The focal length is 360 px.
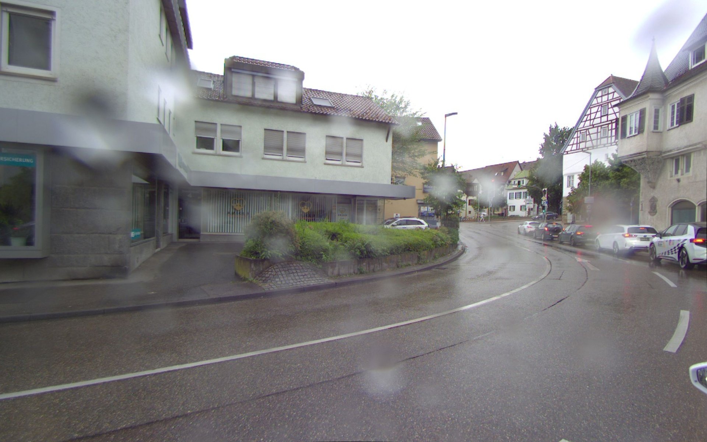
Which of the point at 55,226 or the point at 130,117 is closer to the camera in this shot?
the point at 55,226

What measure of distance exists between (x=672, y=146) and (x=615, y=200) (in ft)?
42.2

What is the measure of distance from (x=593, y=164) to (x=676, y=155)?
74.1 ft

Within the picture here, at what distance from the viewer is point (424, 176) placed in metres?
20.2

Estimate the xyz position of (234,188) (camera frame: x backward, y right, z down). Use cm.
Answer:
(-1841, -616, -170)

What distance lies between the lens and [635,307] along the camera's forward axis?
665 cm

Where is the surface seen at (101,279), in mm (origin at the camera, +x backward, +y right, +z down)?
(-8361, -5870, 1233)

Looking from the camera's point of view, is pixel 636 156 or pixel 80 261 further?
pixel 636 156

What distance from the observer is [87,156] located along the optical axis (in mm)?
8395

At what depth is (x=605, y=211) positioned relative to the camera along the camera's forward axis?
134ft

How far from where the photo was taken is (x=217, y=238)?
58.8 ft

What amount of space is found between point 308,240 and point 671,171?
78.2 ft

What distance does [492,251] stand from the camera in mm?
17831

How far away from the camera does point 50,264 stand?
324 inches

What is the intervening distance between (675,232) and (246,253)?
47.6 feet

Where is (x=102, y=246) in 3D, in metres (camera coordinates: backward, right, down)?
(-8.56, -5.99, 0.52)

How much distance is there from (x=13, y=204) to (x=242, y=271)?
31.6 feet

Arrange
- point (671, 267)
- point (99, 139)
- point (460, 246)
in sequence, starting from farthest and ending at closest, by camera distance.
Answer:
point (460, 246) → point (671, 267) → point (99, 139)

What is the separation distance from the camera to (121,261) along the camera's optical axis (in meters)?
8.70

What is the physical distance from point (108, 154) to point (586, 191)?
41.5 m

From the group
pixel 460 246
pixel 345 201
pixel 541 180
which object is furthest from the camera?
pixel 541 180

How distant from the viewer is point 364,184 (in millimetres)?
19574

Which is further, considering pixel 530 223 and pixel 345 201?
pixel 530 223
